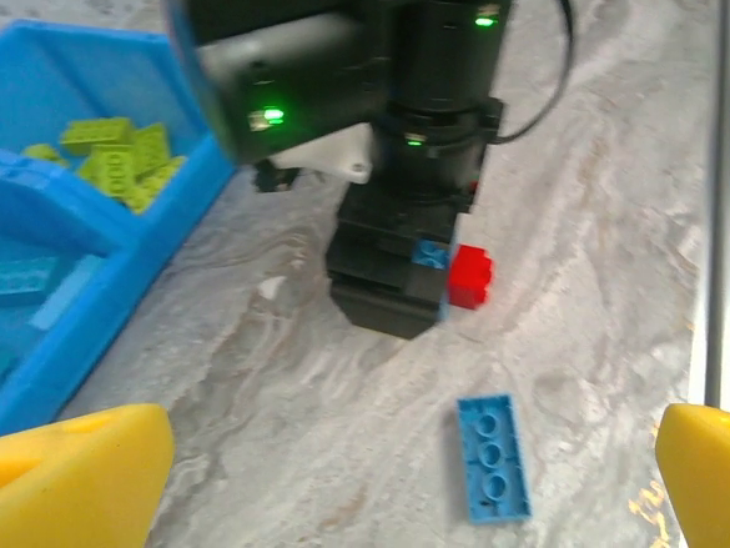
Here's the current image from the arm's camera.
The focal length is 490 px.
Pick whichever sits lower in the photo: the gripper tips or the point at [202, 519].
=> the point at [202, 519]
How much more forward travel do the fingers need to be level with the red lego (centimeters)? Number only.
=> 21.5
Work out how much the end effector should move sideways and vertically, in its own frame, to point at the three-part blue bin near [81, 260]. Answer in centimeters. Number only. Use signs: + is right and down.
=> [-25.2, +9.6]
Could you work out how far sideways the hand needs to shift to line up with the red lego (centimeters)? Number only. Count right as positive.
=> +3.8
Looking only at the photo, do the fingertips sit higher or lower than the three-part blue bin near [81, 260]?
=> lower
